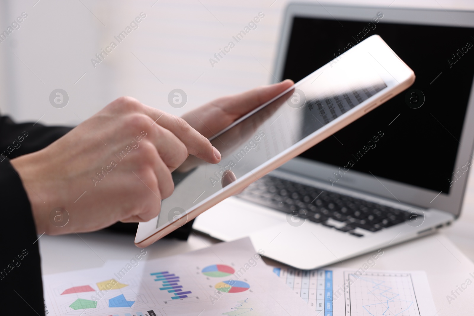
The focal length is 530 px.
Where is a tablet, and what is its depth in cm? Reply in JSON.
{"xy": [283, 131], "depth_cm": 37.9}
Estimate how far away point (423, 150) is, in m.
0.541
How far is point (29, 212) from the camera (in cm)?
31.0
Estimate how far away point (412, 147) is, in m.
0.549
